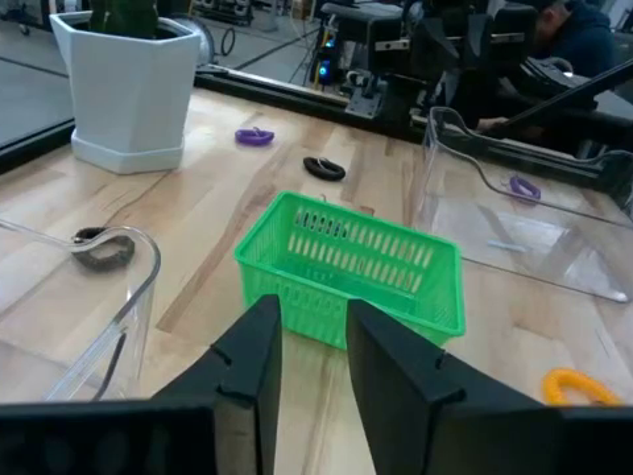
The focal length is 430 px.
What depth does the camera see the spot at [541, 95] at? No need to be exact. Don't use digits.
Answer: One hundred one centimetres
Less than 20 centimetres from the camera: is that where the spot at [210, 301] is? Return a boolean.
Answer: False
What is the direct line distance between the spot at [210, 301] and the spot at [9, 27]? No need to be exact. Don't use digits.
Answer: Three hundred ninety-four centimetres
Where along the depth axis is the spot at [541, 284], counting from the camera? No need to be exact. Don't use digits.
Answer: Forty-one centimetres
